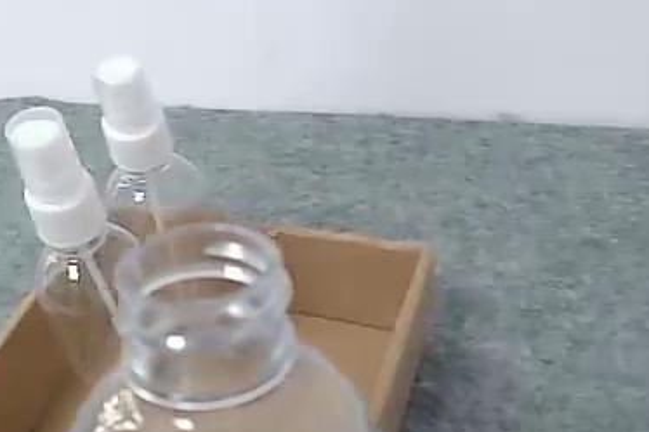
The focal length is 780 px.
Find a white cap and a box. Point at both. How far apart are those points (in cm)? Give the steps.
White cap: pixel (65, 205), depth: about 24.2 cm
Box: pixel (361, 301), depth: about 34.1 cm
Difference in the image plane: about 11.0 cm
Depth difference = 34.1 - 24.2 = 9.9 cm
Straight-line distance = sqrt(difference in the image plane^2 + depth difference^2) = sqrt(11.0^2 + 9.9^2) = 14.8 cm
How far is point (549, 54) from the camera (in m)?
0.423
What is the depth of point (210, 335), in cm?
10.4
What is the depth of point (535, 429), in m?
0.312
